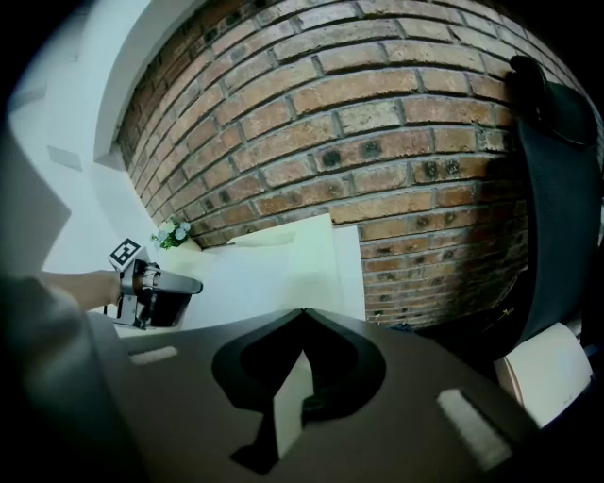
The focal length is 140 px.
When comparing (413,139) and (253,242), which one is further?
(253,242)

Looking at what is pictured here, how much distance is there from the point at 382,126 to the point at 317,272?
26.6cm

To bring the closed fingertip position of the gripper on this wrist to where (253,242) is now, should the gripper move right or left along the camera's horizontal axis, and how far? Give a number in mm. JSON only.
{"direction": "left", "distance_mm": 111}

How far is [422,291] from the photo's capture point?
388mm

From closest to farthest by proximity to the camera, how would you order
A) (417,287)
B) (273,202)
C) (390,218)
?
(390,218) < (273,202) < (417,287)

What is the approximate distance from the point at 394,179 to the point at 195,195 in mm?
530

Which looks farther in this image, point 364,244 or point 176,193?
point 176,193

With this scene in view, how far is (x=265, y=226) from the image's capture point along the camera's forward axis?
1.244 ft

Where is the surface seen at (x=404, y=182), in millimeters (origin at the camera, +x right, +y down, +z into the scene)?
(198, -111, 236)

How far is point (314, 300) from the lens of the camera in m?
0.134

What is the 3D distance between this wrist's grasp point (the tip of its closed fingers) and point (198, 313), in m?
0.192

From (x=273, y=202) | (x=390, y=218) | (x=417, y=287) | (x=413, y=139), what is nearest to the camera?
(x=413, y=139)

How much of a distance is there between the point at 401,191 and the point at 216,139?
1.396ft

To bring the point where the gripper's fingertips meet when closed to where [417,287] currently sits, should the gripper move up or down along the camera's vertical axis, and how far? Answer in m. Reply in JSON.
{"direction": "down", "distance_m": 0.107}

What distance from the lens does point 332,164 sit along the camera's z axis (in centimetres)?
25.4

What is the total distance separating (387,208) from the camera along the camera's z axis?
0.275 metres

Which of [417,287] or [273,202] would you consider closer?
[273,202]

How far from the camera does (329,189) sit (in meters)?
0.283

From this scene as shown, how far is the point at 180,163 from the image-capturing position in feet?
1.034

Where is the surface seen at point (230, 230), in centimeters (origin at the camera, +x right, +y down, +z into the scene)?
(-23.1, -2.6, 41.9)

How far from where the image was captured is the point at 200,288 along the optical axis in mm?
218

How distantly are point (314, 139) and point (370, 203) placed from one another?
169mm

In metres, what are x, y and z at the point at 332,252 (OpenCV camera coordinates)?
(0.035, 0.017, 0.173)

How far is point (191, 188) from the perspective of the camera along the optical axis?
358 mm

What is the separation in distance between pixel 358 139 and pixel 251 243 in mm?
312

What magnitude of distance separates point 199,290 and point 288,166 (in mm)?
293

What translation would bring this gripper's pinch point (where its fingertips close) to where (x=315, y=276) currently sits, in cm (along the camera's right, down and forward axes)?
(2.0, -1.1, 4.6)
